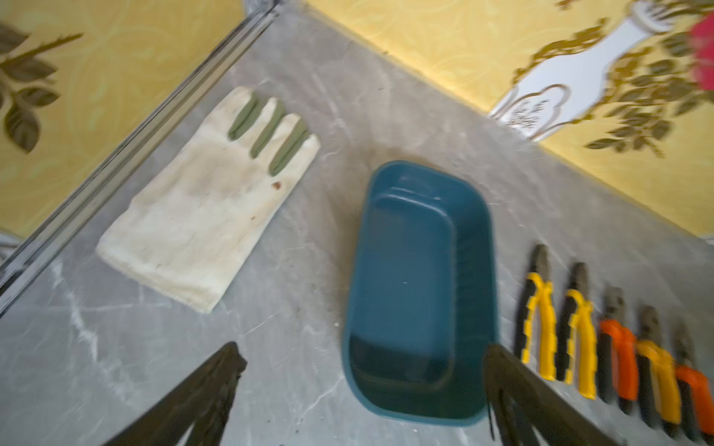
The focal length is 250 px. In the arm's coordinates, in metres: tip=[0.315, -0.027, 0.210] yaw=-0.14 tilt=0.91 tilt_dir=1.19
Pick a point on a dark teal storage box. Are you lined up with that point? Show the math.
Dark teal storage box: pixel (417, 278)
Where the gripper would land, going straight down: (306, 340)
Gap right in the picture ≈ 0.136 m
Gap up in the picture ≈ 0.068 m
Picture right, in the arm's axes = (cos(yaw), sin(yaw)) = (cos(-0.14), sin(-0.14)) = (0.990, -0.140)
Picture up, in the arm's axes = (-sin(yaw), cos(yaw)) = (0.140, 0.990)
Move = gap right * picture right + gap up * picture up = 0.136 * (0.990, -0.140) + 0.068 * (0.140, 0.990) = (0.144, 0.048) m
Goal = tip + move = (0.315, -0.027) + (0.144, 0.048) = (0.459, 0.021) m
Length of the move = sqrt(0.144^2 + 0.048^2) = 0.152 m
Lined up (within 0.02 m)? 0.152 >= 0.02, so no
